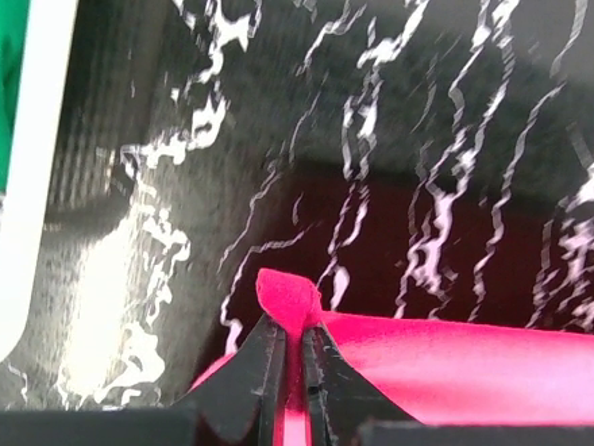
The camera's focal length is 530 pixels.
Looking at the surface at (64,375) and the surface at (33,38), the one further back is the surface at (64,375).
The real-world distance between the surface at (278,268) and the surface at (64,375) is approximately 15 centimetres.
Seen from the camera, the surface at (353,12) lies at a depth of 29 centimetres.
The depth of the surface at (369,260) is 33 centimetres.
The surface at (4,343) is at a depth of 20 centimetres.
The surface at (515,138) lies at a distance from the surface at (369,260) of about 11 centimetres.
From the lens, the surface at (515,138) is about 32 centimetres away.
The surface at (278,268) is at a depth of 32 centimetres.
